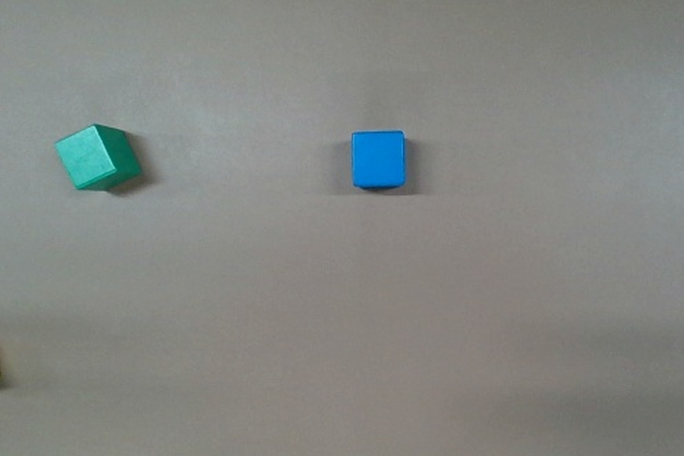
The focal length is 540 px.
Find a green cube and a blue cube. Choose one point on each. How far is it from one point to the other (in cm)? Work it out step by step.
Green cube: at (96, 155), depth ≈ 51.8 cm
Blue cube: at (377, 151), depth ≈ 49.6 cm
Offset across the image ≈ 27.4 cm
Depth offset = 51.8 - 49.6 = 2.2 cm
Total distance = √(offset across the image² + depth offset²) = √(27.4² + 2.2²) = 27.5 cm
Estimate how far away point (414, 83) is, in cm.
53.3
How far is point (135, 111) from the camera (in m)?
0.556
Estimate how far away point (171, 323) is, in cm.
60.0
